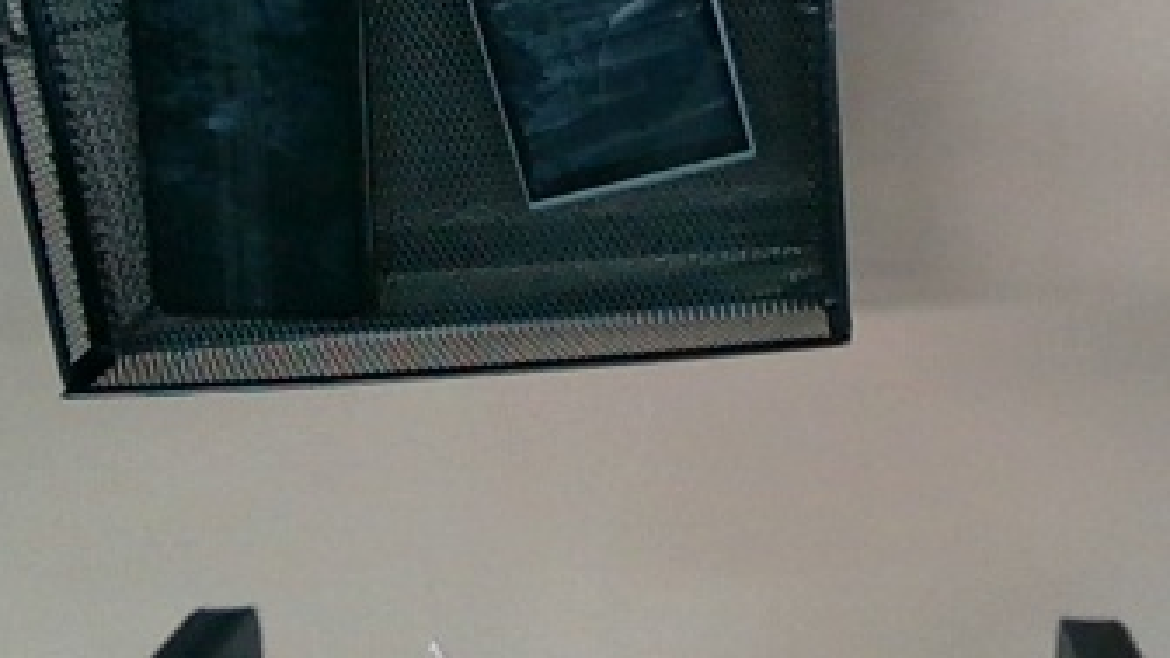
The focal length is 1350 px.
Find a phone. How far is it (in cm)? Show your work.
Pixel: (600, 26)
Edge pixels: (491, 81), (721, 22)
Size in pixels = sqrt((721 - 491)^2 + (81 - 22)^2) = 237 px
Physical size ≈ 7.1 cm
Distance = focal length * physical size / size in pixels = 1350 * 7.1 / 237 = 40.4 cm
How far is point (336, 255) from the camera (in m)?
0.43
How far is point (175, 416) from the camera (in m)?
0.58
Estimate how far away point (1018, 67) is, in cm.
54.7
